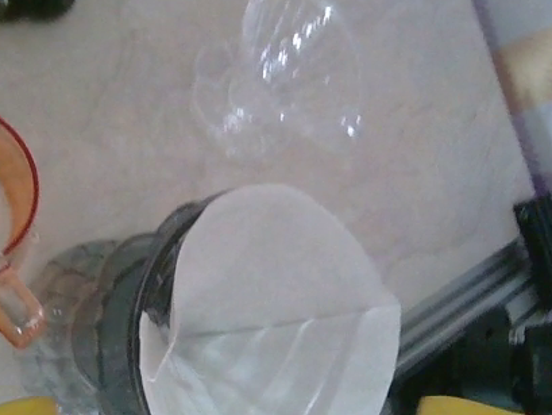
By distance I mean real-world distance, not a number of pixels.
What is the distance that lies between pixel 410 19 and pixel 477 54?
0.124 meters

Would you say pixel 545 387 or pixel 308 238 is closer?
pixel 308 238

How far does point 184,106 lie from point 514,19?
0.529 metres

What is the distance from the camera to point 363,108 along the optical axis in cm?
51.3

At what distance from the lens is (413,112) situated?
560mm

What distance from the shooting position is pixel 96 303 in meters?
0.223

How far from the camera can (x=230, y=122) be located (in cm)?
40.8

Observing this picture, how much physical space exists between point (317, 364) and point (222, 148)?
0.247 m

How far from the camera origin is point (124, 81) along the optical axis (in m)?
0.359

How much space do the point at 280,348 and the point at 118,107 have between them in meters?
0.239

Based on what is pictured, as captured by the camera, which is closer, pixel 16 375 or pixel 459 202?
pixel 16 375

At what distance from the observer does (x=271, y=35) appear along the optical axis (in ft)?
1.375

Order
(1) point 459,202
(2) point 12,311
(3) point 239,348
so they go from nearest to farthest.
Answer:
(3) point 239,348, (2) point 12,311, (1) point 459,202

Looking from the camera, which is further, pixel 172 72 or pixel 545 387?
pixel 545 387

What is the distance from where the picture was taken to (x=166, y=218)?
358 mm

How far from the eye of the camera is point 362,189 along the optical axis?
1.601 ft

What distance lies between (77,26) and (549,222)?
0.567m

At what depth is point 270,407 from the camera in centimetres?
16.4

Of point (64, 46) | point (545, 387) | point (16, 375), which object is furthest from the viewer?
point (545, 387)

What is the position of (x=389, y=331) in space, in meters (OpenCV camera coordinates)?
(0.042, 0.047, 0.201)

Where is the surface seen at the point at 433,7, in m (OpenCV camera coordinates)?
(0.179, -0.228, 0.627)

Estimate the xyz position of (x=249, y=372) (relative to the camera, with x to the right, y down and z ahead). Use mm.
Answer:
(-8, 51, 161)

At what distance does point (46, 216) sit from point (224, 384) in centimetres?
20.1
